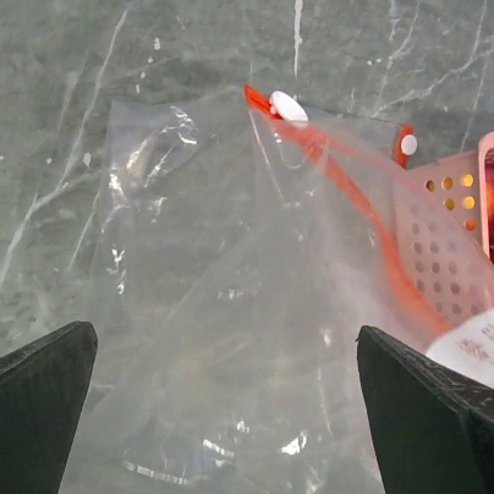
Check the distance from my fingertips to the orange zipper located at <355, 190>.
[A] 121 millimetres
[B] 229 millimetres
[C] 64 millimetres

[B]

